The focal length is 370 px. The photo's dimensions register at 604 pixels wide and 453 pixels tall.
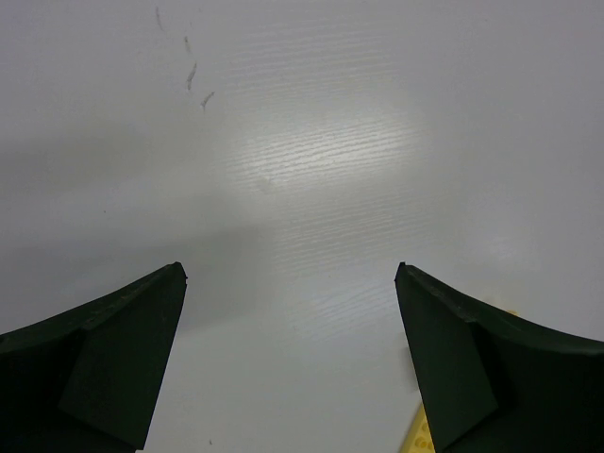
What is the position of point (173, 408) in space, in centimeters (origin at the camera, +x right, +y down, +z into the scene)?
(-9.9, 13.6, 27.5)

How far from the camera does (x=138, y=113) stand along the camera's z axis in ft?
0.786

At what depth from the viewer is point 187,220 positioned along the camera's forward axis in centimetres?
25.9

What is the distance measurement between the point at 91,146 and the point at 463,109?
28.6 centimetres

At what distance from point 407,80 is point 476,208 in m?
0.129

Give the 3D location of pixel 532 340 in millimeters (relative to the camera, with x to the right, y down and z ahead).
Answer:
(44, 22, 72)

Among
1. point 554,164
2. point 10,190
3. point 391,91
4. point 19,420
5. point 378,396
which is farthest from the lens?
point 554,164

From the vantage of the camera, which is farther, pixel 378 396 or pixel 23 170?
pixel 378 396

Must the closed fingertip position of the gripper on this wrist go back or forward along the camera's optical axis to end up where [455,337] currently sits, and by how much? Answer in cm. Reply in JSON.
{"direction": "back", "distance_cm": 5.6}

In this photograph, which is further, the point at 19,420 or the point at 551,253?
the point at 551,253

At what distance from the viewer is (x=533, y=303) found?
37.0 centimetres

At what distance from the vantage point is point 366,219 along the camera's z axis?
0.300 meters

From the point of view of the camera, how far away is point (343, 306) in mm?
305

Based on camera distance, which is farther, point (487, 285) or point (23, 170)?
point (487, 285)

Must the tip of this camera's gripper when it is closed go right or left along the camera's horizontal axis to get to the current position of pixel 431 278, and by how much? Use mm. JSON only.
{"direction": "right", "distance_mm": 49}

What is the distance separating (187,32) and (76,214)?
0.456 ft

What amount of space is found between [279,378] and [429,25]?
1.006 feet

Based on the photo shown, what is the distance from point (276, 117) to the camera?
0.874 ft

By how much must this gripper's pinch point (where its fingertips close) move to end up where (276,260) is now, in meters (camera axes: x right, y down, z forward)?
(-0.015, 0.007, 0.133)

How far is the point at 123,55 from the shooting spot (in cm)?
23.2

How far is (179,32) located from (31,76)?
92mm

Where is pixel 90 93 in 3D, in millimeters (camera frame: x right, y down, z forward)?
(-135, -84, 230)

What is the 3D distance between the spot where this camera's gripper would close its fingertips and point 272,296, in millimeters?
142

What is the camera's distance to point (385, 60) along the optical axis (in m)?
0.284

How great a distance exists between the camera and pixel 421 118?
0.301 metres

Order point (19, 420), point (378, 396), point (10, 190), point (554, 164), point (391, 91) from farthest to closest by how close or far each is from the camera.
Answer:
point (554, 164)
point (378, 396)
point (391, 91)
point (10, 190)
point (19, 420)

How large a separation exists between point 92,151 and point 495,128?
0.320 metres
